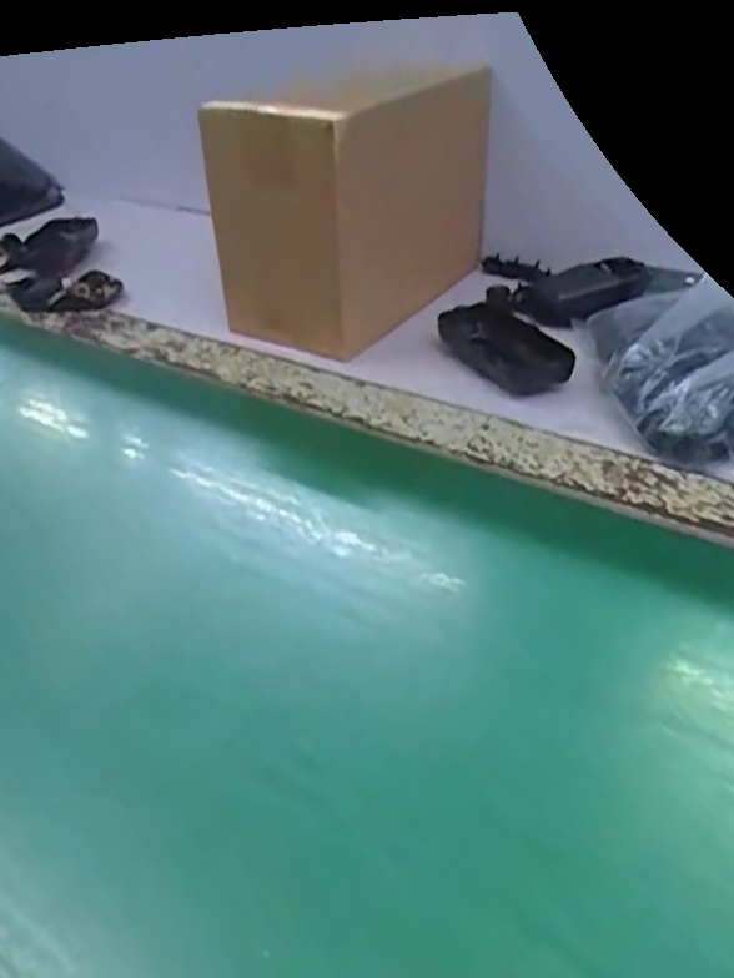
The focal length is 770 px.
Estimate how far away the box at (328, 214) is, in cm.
61.9
